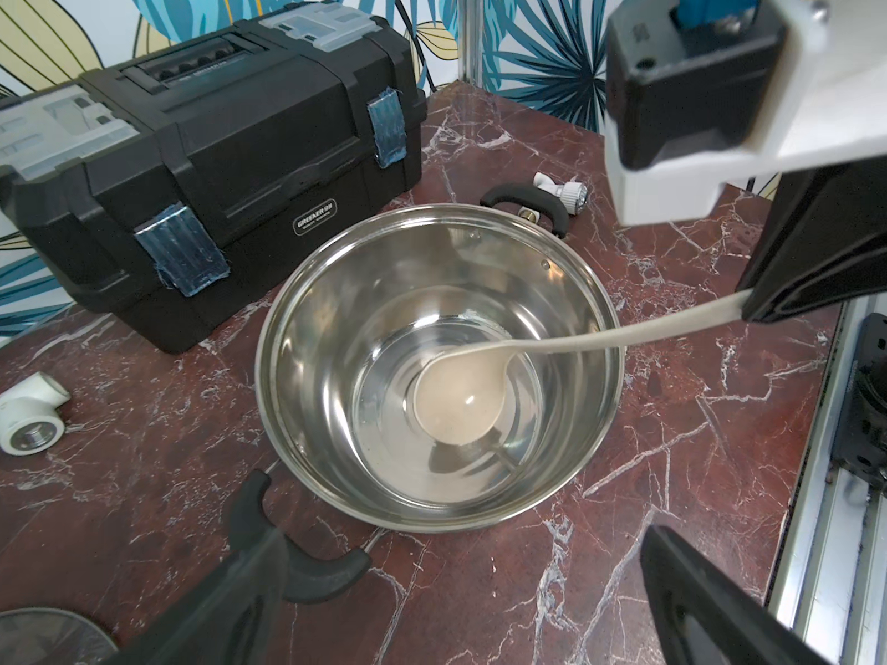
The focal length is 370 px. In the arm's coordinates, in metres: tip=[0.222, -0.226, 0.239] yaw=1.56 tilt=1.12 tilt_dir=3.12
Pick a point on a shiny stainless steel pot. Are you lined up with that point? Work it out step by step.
Shiny stainless steel pot: pixel (431, 278)
Where the gripper would land, going straight down: (458, 604)
Error right in the image ≈ -0.029 m
Error up in the image ≈ 0.253 m
Image right, in the arm's axes = (cos(yaw), sin(yaw)) = (cos(1.56), sin(1.56)) = (0.011, 1.000)
Image up, in the arm's axes = (-sin(yaw), cos(yaw)) = (-1.000, 0.011)
Move = error right * image right + error up * image up = -0.029 * (0.011, 1.000) + 0.253 * (-1.000, 0.011) = (-0.253, -0.026) m
Goal = tip + move = (0.222, -0.226) + (-0.253, -0.026) = (-0.031, -0.252) m
Length of the move = sqrt((-0.253)^2 + (-0.026)^2) = 0.254 m
Lined up (within 0.02 m)? 0.254 >= 0.02, so no
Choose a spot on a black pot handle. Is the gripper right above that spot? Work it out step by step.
Black pot handle: pixel (513, 192)
Where the gripper would land, going straight down: (458, 604)
Error right in the image ≈ 0.050 m
Error up in the image ≈ 0.295 m
Image right, in the arm's axes = (cos(yaw), sin(yaw)) = (cos(1.56), sin(1.56)) = (0.011, 1.000)
Image up, in the arm's axes = (-sin(yaw), cos(yaw)) = (-1.000, 0.011)
Move = error right * image right + error up * image up = 0.050 * (0.011, 1.000) + 0.295 * (-1.000, 0.011) = (-0.294, 0.053) m
Goal = tip + move = (0.222, -0.226) + (-0.294, 0.053) = (-0.072, -0.173) m
Length of the move = sqrt((-0.294)^2 + 0.053^2) = 0.299 m
Lined up (within 0.02 m)? 0.299 >= 0.02, so no
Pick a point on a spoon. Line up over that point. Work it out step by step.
Spoon: pixel (460, 386)
Where the gripper would land, going straight down: (458, 604)
Error right in the image ≈ 0.002 m
Error up in the image ≈ 0.137 m
Image right, in the arm's axes = (cos(yaw), sin(yaw)) = (cos(1.56), sin(1.56)) = (0.011, 1.000)
Image up, in the arm's axes = (-sin(yaw), cos(yaw)) = (-1.000, 0.011)
Move = error right * image right + error up * image up = 0.002 * (0.011, 1.000) + 0.137 * (-1.000, 0.011) = (-0.137, 0.004) m
Goal = tip + move = (0.222, -0.226) + (-0.137, 0.004) = (0.085, -0.222) m
Length of the move = sqrt((-0.137)^2 + 0.004^2) = 0.137 m
Lined up before the move (within 0.02 m)? 0.137 >= 0.02, so no
